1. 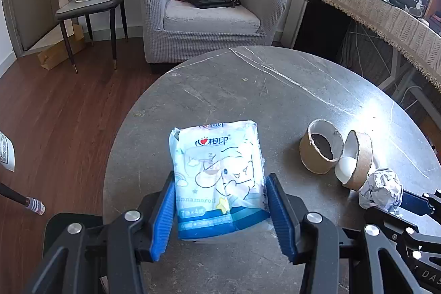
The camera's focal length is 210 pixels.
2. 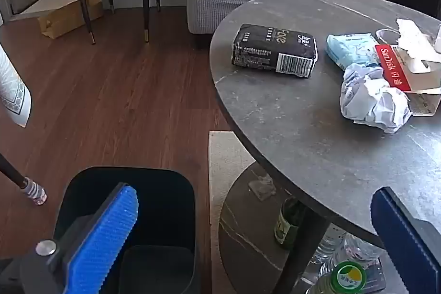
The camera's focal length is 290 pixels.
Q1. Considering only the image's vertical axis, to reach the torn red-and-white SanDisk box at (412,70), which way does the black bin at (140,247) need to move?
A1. up

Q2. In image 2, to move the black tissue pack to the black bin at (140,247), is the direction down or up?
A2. down

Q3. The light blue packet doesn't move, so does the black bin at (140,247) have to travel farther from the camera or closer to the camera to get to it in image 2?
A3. closer

